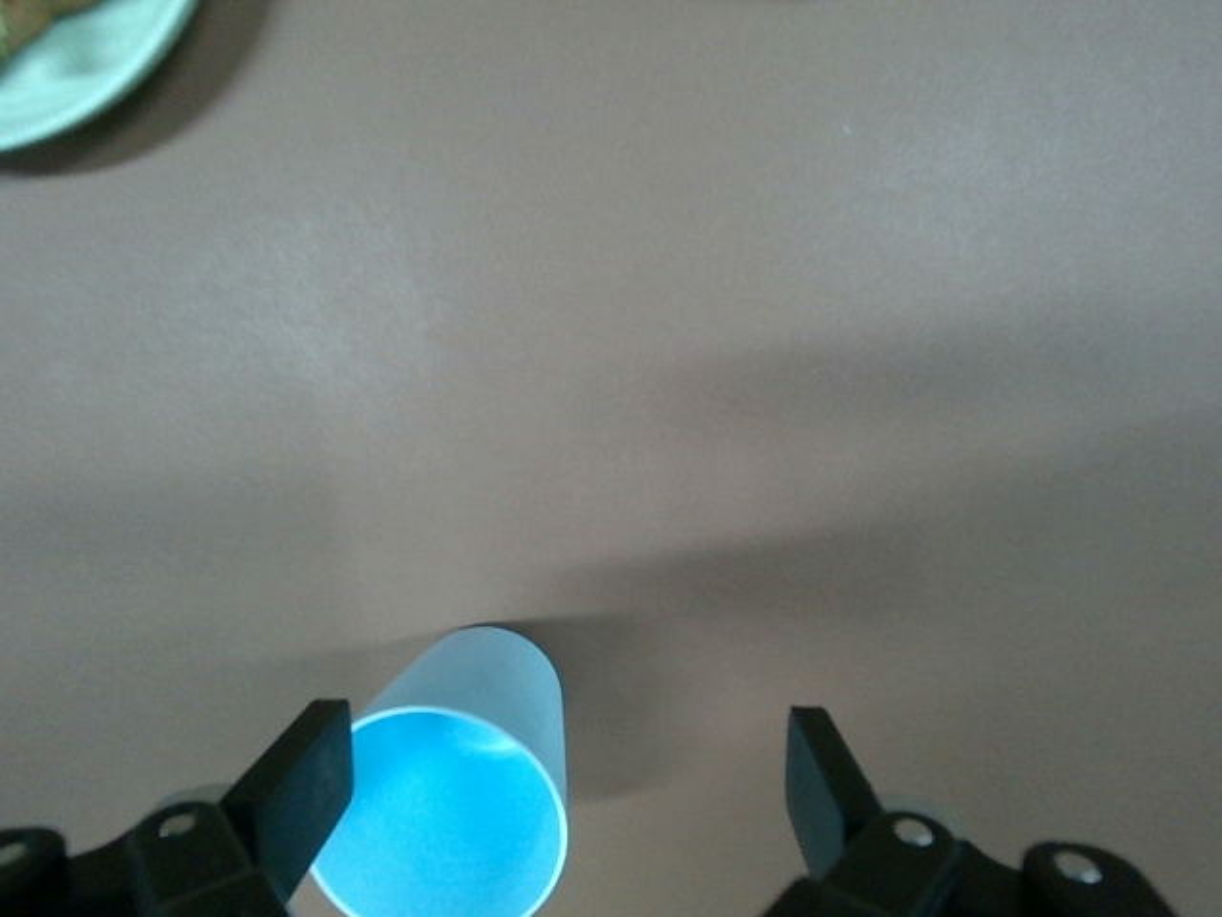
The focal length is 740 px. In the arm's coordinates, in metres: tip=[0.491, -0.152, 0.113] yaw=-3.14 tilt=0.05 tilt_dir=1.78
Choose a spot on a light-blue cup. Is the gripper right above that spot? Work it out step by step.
Light-blue cup: at (451, 830)
Spot straight below the gripper: (586, 588)
Error right in the image ≈ -0.047 m
Error up in the image ≈ -0.076 m
Image right, in the arm's axes = (cos(yaw), sin(yaw)) = (cos(-3.14), sin(-3.14)) = (-1.000, -0.002)
Image up, in the arm's axes = (-sin(yaw), cos(yaw)) = (0.002, -1.000)
Move = error right · image right + error up · image up = -0.047 · (-1.000, -0.002) + (-0.076) · (0.002, -1.000) = (0.047, 0.076) m
Goal = tip + move = (0.491, -0.152) + (0.047, 0.076) = (0.538, -0.076) m
Length of the move = √(0.047² + 0.076²) = 0.089 m
Lined up (within 0.02 m)? 0.089 ≥ 0.02, so no
